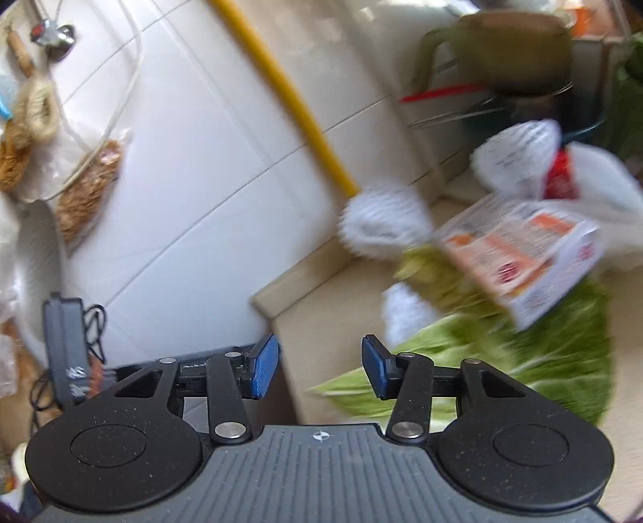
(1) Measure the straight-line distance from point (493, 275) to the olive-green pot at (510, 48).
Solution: 25.4 cm
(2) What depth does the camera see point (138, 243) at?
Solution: 33.1 cm
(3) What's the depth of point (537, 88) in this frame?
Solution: 23.6 cm
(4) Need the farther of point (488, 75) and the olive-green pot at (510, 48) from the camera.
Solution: Point (488, 75)
